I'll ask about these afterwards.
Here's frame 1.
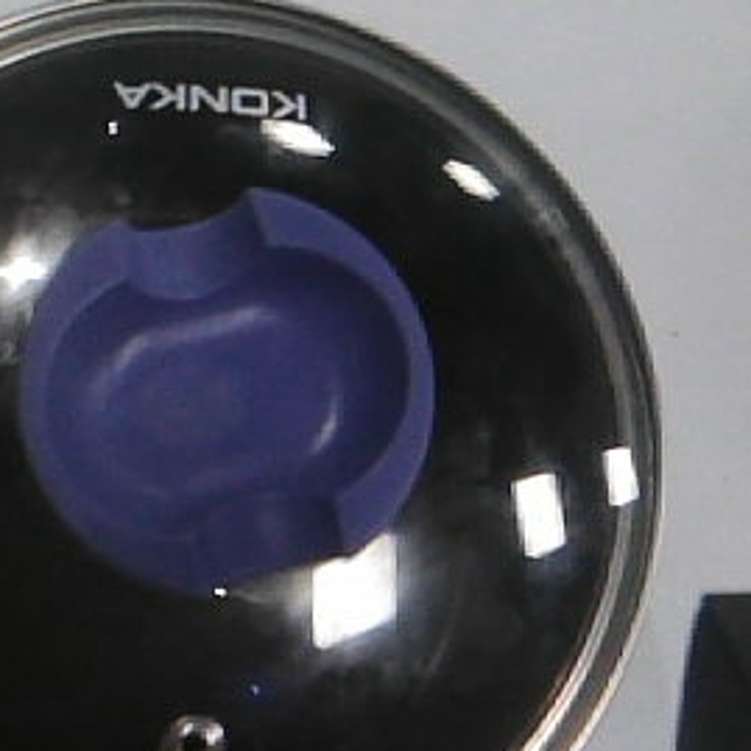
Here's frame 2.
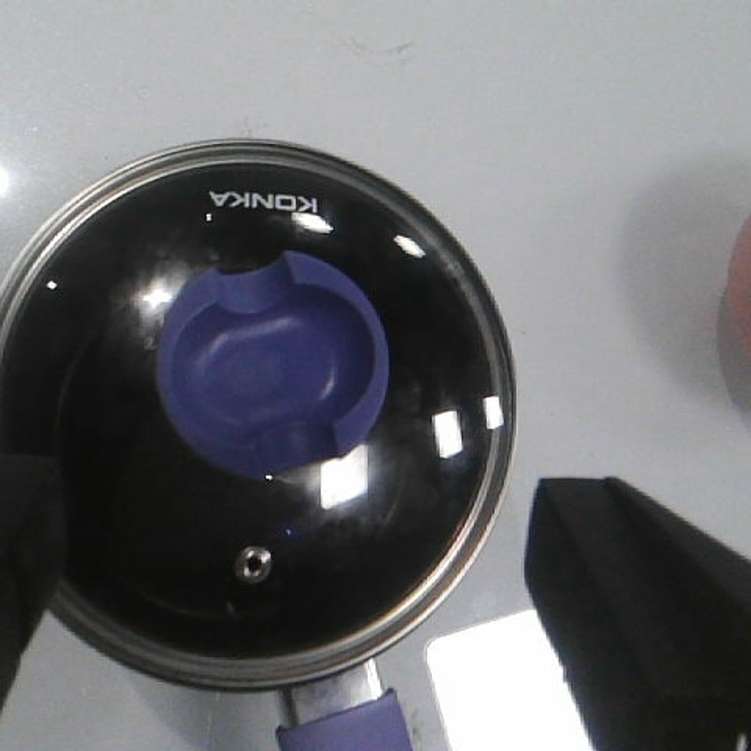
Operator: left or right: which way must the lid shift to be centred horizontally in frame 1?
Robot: Right
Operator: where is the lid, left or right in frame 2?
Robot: Left
